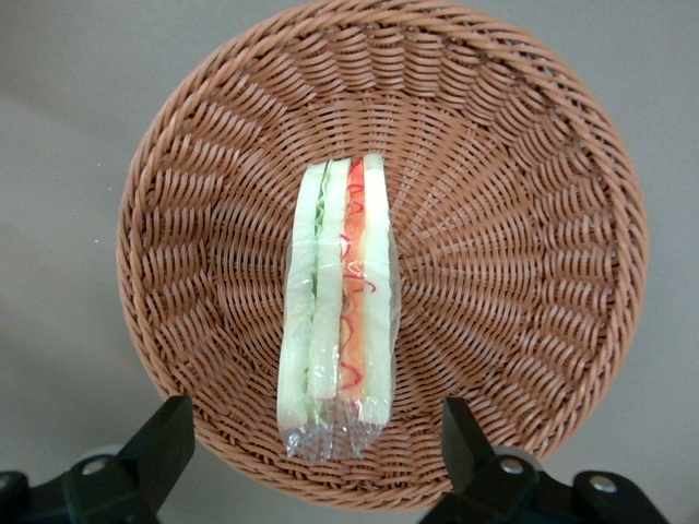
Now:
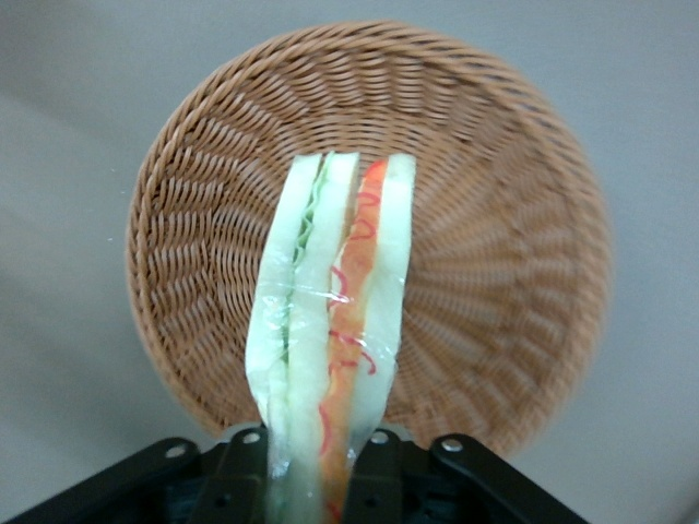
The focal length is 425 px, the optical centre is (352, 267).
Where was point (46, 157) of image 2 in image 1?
[21, 152]
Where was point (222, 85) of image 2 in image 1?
[225, 65]
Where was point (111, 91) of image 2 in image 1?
[95, 77]
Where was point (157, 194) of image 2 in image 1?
[152, 188]
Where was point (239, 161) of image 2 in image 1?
[241, 151]
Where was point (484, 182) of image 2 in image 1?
[506, 170]
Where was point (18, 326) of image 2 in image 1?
out of view
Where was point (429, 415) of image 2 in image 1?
hidden
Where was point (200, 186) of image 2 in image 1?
[198, 179]
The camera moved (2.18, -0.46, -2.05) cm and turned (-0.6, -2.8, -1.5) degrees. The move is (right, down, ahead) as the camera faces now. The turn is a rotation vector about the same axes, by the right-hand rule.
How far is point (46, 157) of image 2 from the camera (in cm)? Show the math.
Same point in image 1: (21, 152)
Lens distortion: small
With the camera's turn undone = (21, 152) rotated by (0.6, 2.8, 1.5) degrees = (55, 143)
Shift in y = 143 - 157 = -14 px
Pixels from centre = 143 - 267 = -124 px
Depth = (focal length * move down - pixels from centre * move ahead) / shift = (425 * (-0.46) - (-124) * (-2.05)) / (-14) = (-195.5 - 254.2) / (-14) = -449.7 / (-14) = 32.1 cm
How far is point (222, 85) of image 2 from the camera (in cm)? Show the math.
Same point in image 1: (225, 65)
Lens distortion: small
With the camera's turn undone = (225, 65) rotated by (0.6, 2.8, 1.5) degrees = (252, 59)
Shift in x = 252 - 222 = 30 px
Pixels from centre = 252 - 352 = -100 px
Depth = (focal length * move right - pixels from centre * move ahead) / shift = (425 * 2.18 - (-100) * (-2.05)) / 30 = (926.5 - 205) / 30 = 721.5 / 30 = 24.1 cm
